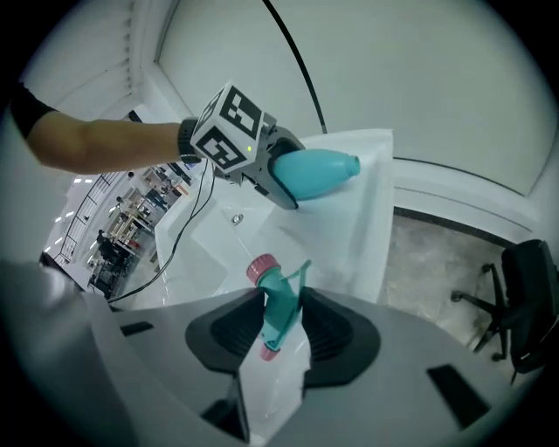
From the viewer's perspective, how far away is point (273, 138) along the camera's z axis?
19.7 centimetres

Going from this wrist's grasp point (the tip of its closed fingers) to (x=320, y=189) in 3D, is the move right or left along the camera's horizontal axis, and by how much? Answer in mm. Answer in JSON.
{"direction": "right", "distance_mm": 65}

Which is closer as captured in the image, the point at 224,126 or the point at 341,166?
the point at 224,126

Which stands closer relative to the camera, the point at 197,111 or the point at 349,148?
the point at 349,148

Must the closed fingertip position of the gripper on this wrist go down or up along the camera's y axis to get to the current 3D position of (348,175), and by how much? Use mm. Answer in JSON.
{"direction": "up", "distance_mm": 116}

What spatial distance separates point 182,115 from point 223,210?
2063 millimetres

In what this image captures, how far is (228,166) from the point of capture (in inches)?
6.36

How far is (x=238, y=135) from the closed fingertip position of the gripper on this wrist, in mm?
151

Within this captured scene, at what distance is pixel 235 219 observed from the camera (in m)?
0.564

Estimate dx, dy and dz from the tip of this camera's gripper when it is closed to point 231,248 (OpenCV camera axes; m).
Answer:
(-0.182, 0.046, 0.359)

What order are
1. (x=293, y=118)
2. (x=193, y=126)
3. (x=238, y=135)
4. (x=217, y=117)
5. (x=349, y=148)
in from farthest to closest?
(x=293, y=118)
(x=349, y=148)
(x=193, y=126)
(x=238, y=135)
(x=217, y=117)

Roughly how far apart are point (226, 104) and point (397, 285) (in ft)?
3.898

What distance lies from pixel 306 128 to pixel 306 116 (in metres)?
0.109

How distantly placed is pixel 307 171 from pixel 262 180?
0.227 ft

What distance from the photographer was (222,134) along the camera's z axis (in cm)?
11.5

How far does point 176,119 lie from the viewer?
137.6 cm

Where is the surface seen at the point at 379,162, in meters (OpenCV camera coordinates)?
(0.188, -0.115, 0.210)

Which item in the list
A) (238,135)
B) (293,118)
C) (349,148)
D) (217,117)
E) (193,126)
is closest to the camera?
(217,117)

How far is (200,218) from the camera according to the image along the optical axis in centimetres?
66.5

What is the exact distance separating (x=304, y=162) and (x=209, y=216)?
0.649 meters

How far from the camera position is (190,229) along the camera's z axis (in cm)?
63.1

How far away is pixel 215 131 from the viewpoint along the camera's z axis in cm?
11.1

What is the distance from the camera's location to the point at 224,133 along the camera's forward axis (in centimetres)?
11.3

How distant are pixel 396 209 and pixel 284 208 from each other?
1.126 m

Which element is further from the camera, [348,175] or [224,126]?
[348,175]

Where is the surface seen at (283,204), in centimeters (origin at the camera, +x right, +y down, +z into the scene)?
(0.1, -3.0, 23.0)

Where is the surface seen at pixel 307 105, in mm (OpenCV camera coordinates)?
(186, -897, 806)
